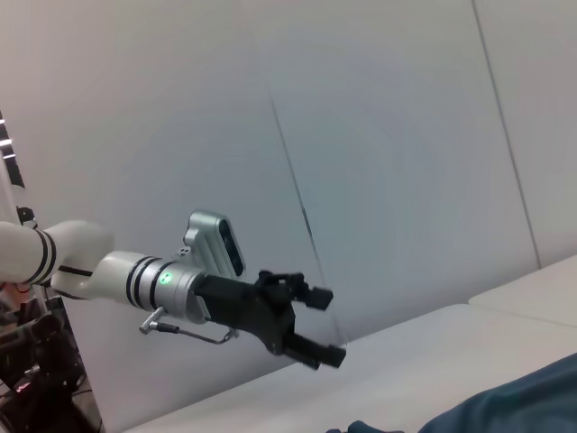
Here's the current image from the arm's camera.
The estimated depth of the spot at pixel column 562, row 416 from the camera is 484 millimetres.
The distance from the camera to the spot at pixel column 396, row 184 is 1028 millimetres.
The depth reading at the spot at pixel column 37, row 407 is 1644 millimetres.
